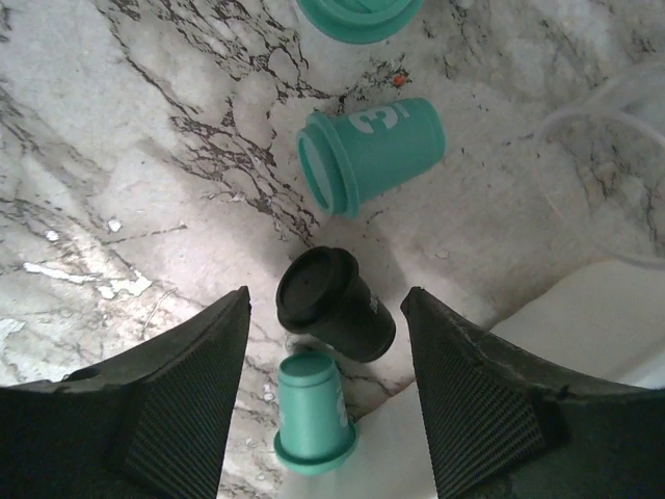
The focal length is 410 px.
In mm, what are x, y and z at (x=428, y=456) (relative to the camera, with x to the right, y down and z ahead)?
(34, 74, 146)

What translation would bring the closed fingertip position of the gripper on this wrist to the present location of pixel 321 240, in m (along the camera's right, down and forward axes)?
(0.000, -0.023, 0.016)

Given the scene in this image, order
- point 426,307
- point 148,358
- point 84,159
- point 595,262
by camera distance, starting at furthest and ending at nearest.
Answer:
point 595,262, point 84,159, point 426,307, point 148,358

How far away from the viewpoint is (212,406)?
10.3 centimetres

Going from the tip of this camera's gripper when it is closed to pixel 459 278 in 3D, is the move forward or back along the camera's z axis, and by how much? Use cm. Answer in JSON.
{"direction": "forward", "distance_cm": 2.9}

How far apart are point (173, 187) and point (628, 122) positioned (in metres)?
0.18

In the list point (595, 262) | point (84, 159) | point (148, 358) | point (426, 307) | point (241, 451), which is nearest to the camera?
point (148, 358)

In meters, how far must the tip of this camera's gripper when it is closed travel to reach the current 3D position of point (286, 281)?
0.02

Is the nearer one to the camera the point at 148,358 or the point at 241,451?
the point at 148,358

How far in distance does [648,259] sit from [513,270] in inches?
2.54

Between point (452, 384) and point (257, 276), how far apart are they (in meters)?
0.10

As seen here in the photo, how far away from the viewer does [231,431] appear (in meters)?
0.20

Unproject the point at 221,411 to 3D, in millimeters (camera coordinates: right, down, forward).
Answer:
(-31, 44, 111)

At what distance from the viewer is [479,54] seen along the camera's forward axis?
14.5 cm

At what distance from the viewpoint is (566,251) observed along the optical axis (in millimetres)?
179

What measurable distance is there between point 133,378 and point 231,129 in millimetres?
100

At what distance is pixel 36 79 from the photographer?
134mm

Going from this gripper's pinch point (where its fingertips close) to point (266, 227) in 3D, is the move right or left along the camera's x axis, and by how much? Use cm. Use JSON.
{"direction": "left", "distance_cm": 2.1}

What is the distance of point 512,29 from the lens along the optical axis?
14.3 cm

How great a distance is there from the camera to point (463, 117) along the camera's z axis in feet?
0.50

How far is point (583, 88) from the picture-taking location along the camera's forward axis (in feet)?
0.50

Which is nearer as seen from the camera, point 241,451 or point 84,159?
point 84,159

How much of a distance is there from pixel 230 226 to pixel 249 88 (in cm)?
5.1

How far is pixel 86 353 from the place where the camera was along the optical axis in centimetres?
17.4

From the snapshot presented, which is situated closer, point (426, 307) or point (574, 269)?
point (426, 307)

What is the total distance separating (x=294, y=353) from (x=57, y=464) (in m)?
0.14

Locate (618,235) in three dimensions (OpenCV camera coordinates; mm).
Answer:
(125, -7, 178)
